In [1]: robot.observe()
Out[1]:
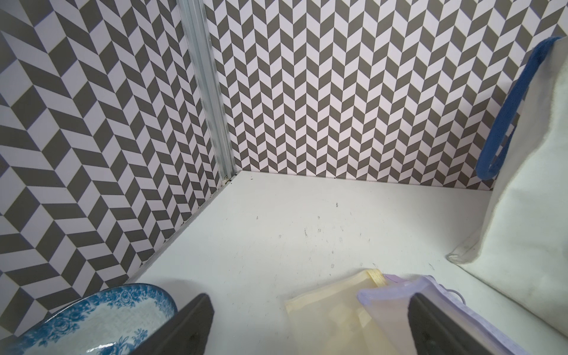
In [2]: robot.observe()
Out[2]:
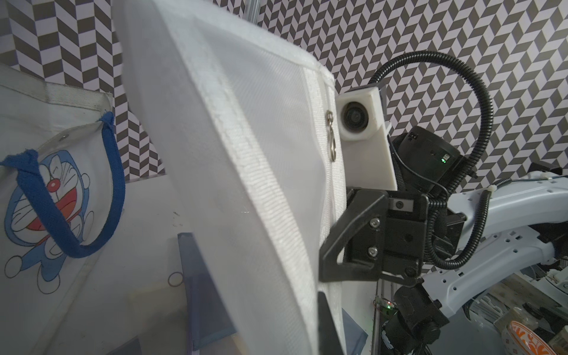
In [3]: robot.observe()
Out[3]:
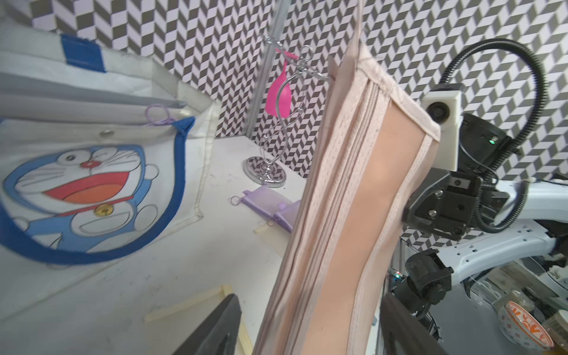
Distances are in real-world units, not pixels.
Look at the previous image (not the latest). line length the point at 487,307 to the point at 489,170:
393 millimeters.
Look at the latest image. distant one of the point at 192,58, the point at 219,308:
The point at 192,58.
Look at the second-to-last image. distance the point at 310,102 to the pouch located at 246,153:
62 millimeters.
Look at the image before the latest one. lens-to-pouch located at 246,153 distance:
64 millimeters.
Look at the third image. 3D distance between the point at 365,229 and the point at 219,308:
101 millimeters.
